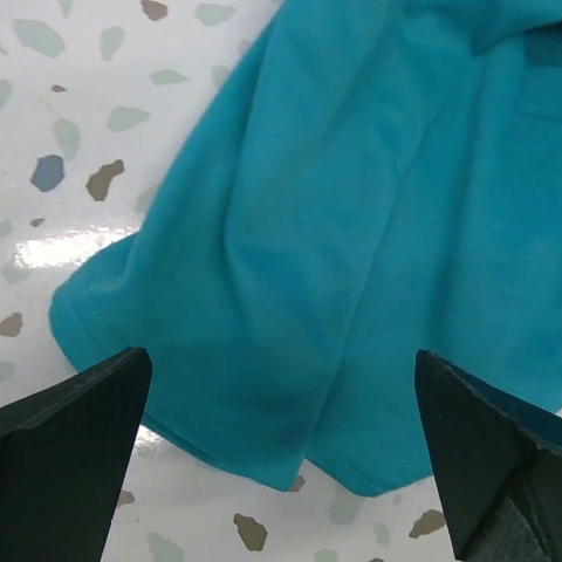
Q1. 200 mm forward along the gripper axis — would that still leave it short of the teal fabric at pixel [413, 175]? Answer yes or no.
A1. No

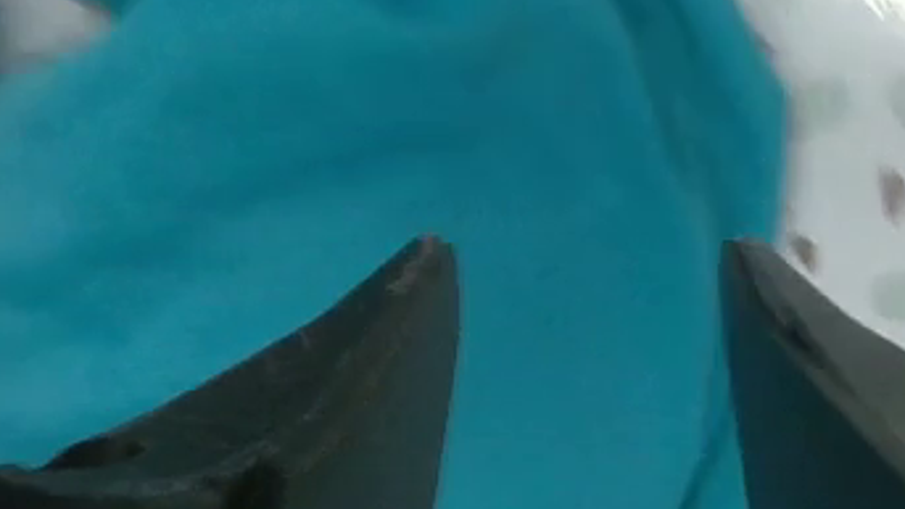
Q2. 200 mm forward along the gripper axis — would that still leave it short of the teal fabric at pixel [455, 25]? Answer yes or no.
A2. No

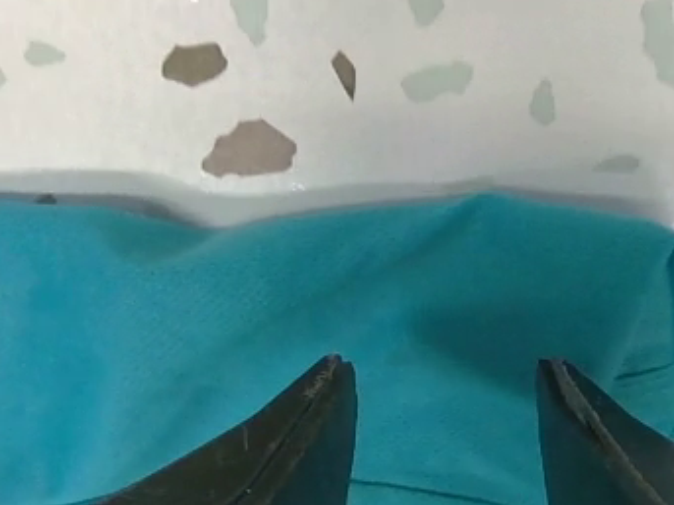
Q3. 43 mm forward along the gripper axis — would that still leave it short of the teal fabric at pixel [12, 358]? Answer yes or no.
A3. No

